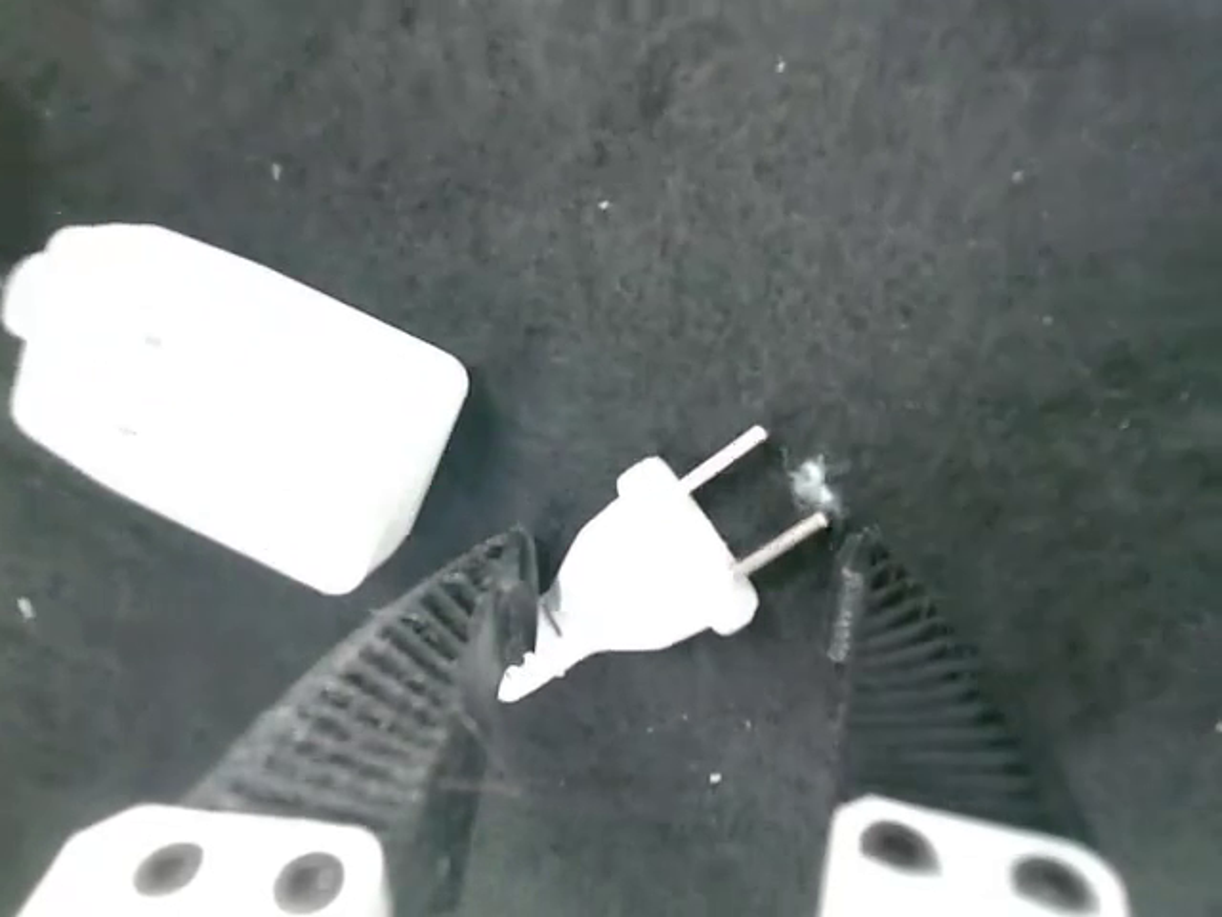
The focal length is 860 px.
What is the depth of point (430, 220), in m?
0.112
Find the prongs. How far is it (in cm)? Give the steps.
Location: (726, 461)
Opposite edges: (683, 488), (764, 430)
Span in the image = √((764 − 683)² + (488 − 430)²) = 100 px
Actual span ≈ 1.3 cm
Depth = focal length × actual span ÷ span in the image = 860 × 1.3 ÷ 100 = 11.2 cm
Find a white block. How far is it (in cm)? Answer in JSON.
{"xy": [231, 430], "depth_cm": 10.0}
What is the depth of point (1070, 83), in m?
0.101
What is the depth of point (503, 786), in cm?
13.3
